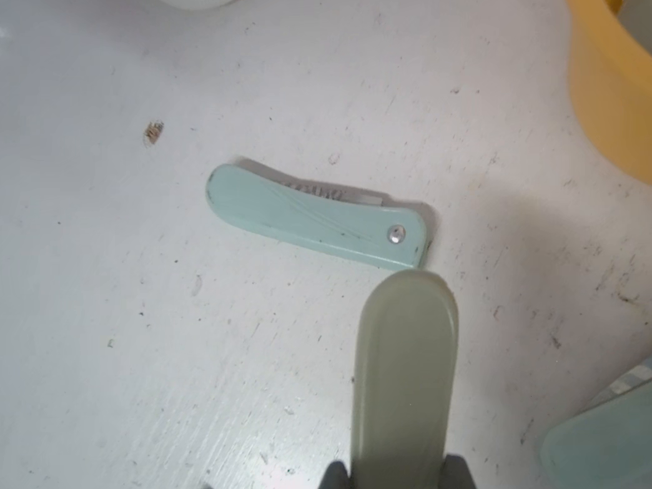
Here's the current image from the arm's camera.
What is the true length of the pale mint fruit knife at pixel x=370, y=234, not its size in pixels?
9.6 cm.
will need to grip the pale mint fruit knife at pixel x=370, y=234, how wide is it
2.0 cm.
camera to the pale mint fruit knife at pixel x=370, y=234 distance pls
16.1 cm.
